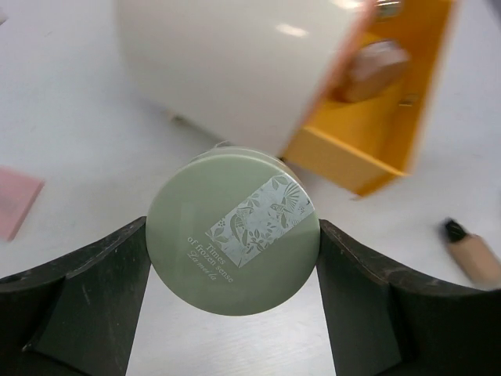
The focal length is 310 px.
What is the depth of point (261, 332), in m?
0.357
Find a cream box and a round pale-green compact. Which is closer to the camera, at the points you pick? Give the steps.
Cream box: at (228, 63), depth ≈ 20.7 cm
Round pale-green compact: at (232, 233), depth ≈ 12.7 cm
Comparison: 12.7 < 20.7
Answer: round pale-green compact
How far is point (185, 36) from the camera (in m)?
0.208
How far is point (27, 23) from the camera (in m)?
0.416
